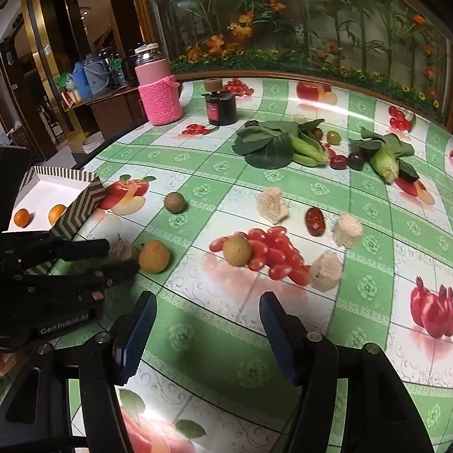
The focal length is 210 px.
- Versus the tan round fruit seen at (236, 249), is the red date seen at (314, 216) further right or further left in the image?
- right
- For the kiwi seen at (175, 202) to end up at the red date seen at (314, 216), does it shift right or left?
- right
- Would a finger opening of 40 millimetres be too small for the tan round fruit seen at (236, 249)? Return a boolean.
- false
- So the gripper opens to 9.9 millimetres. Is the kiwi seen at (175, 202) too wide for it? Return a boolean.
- true
